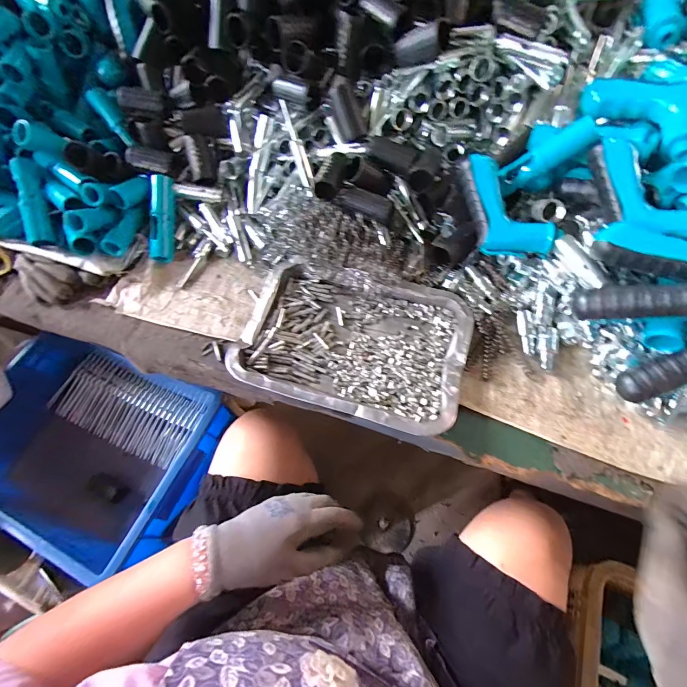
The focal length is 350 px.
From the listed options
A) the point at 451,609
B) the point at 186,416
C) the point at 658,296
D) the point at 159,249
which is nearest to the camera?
the point at 658,296

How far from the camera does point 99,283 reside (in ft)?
1.571

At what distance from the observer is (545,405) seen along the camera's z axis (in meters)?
0.378

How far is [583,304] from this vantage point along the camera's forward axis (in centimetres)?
35.2

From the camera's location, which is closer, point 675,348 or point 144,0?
point 675,348

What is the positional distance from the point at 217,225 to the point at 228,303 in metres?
0.122

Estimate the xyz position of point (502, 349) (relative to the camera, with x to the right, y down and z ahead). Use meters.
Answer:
(0.183, 0.007, 0.403)

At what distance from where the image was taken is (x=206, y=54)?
484mm

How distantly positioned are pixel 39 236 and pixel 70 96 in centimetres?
25.7

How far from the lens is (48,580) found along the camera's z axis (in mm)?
619

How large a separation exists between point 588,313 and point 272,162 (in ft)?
1.484

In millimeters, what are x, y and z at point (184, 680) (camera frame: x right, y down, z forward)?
(-97, 206, 213)

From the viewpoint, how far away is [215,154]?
0.532 metres

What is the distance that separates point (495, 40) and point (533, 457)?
1.636ft

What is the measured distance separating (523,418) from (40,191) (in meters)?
0.678

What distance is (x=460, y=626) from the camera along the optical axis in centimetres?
37.7

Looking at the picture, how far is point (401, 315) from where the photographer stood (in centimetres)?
43.8

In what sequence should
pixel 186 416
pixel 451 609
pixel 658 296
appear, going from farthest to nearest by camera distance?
pixel 186 416
pixel 451 609
pixel 658 296

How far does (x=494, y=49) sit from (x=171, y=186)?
18.49 inches

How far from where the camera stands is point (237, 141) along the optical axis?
19.26 inches

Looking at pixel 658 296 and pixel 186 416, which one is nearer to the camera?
pixel 658 296

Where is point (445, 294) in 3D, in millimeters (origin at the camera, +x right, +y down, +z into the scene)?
(124, -60, 426)

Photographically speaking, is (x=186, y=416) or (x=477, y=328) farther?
(x=186, y=416)
